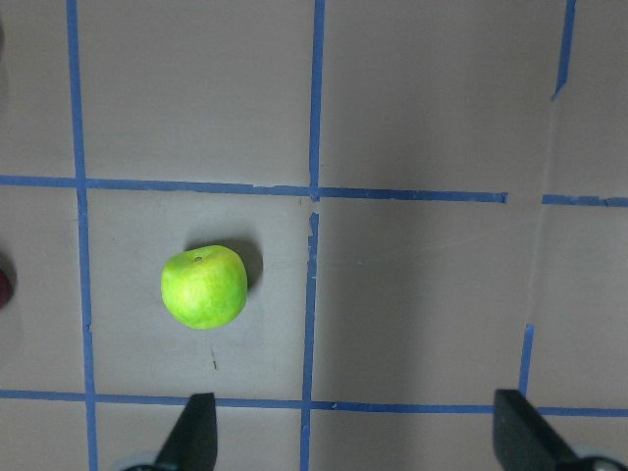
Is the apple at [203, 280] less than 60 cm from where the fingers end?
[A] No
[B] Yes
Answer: B
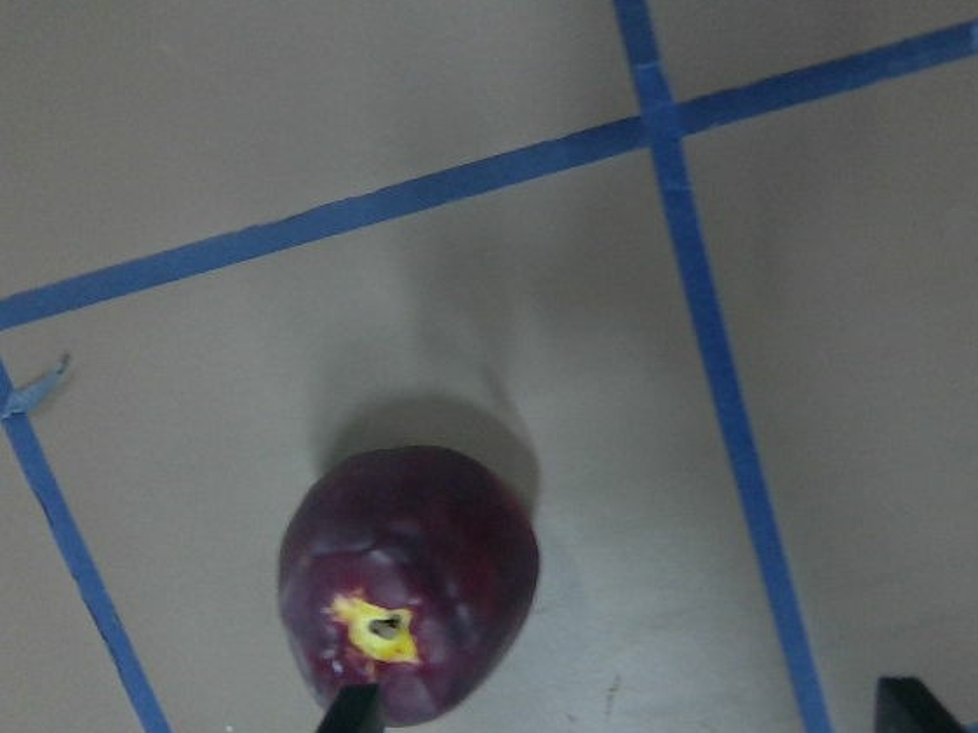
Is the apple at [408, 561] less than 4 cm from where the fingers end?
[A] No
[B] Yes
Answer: A
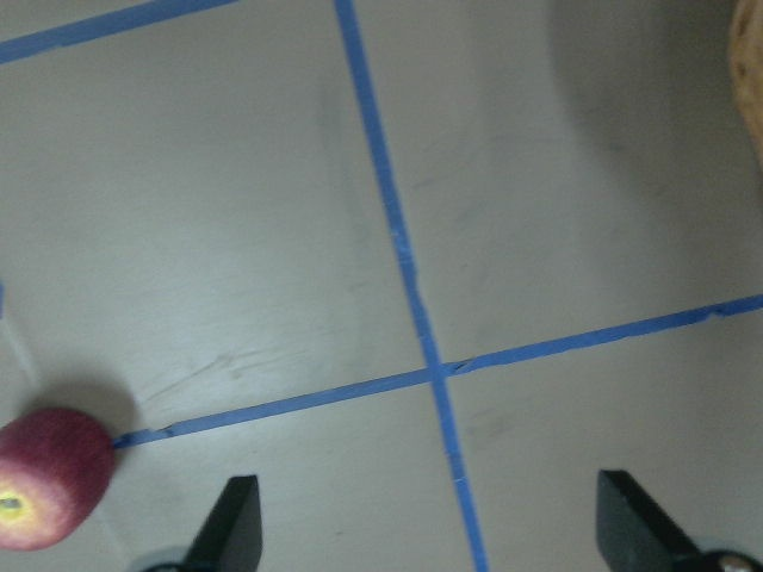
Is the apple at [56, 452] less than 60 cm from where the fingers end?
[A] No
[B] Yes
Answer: B
